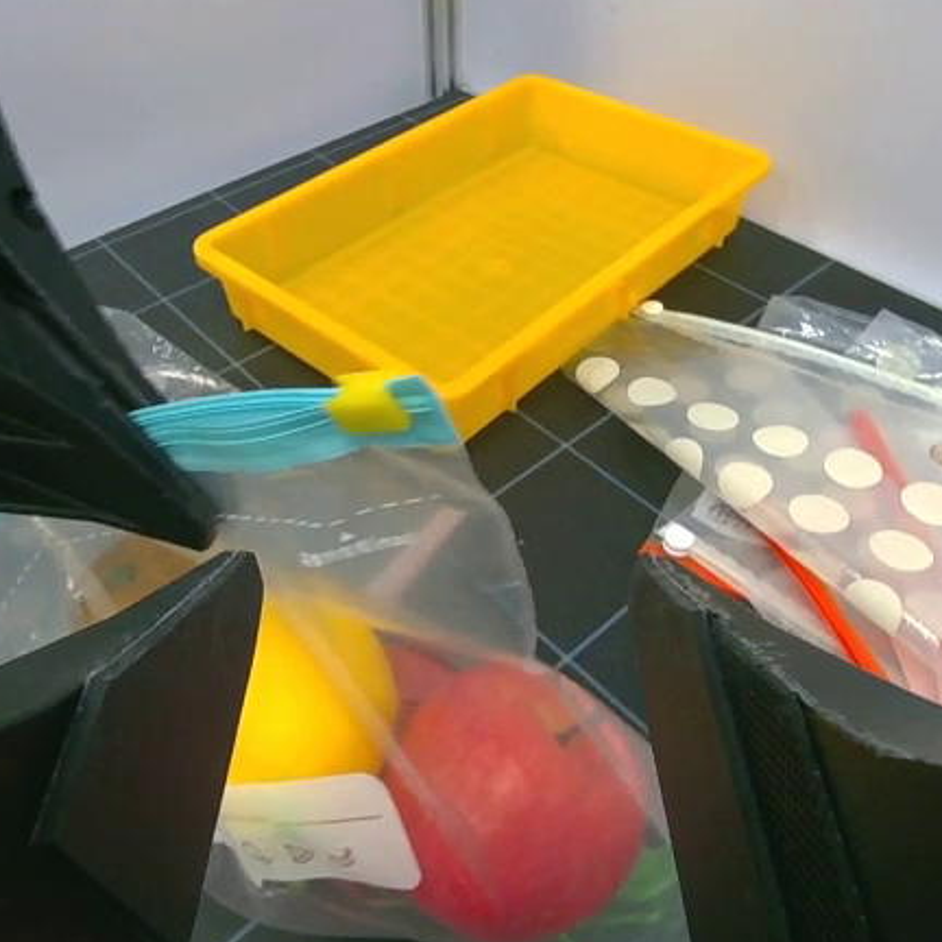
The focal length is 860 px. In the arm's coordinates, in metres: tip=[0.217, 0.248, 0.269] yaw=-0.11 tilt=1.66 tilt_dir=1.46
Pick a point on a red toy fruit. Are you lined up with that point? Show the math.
Red toy fruit: at (513, 783)
Spot straight below the gripper: (458, 839)
Error right in the image ≈ 0.016 m
Error up in the image ≈ 0.014 m
Image right, in the arm's axes = (cos(yaw), sin(yaw)) = (cos(-0.11), sin(-0.11)) = (0.994, -0.110)
Image up, in the arm's axes = (-sin(yaw), cos(yaw)) = (0.110, 0.994)
Move = error right × image right + error up × image up = 0.016 × (0.994, -0.110) + 0.014 × (0.110, 0.994) = (0.017, 0.012) m
New position = tip + move = (0.217, 0.248) + (0.017, 0.012) = (0.234, 0.260) m
Distance to move = √(0.017² + 0.012²) = 0.021 m
Lined up (within 0.02 m)? 0.021 ≥ 0.02, so no
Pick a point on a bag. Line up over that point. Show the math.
Bag: at (432, 790)
Spot straight below the gripper: (458, 839)
Error right in the image ≈ -0.006 m
Error up in the image ≈ 0.010 m
Image right, in the arm's axes = (cos(yaw), sin(yaw)) = (cos(-0.11), sin(-0.11)) = (0.994, -0.110)
Image up, in the arm's axes = (-sin(yaw), cos(yaw)) = (0.110, 0.994)
Move = error right × image right + error up × image up = -0.006 × (0.994, -0.110) + 0.010 × (0.110, 0.994) = (-0.005, 0.011) m
New position = tip + move = (0.217, 0.248) + (-0.005, 0.011) = (0.212, 0.259) m
Distance to move = √((-0.005)² + 0.011²) = 0.012 m
Already lined up (within 0.02 m)? 0.012 < 0.02, so yes
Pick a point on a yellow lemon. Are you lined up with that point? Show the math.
Yellow lemon: at (319, 707)
Spot straight below the gripper: (458, 839)
Error right in the image ≈ -0.037 m
Error up in the image ≈ 0.027 m
Image right, in the arm's axes = (cos(yaw), sin(yaw)) = (cos(-0.11), sin(-0.11)) = (0.994, -0.110)
Image up, in the arm's axes = (-sin(yaw), cos(yaw)) = (0.110, 0.994)
Move = error right × image right + error up × image up = -0.037 × (0.994, -0.110) + 0.027 × (0.110, 0.994) = (-0.034, 0.031) m
New position = tip + move = (0.217, 0.248) + (-0.034, 0.031) = (0.183, 0.279) m
Distance to move = √((-0.034)² + 0.031²) = 0.046 m
Lined up (within 0.02 m)? 0.046 ≥ 0.02, so no
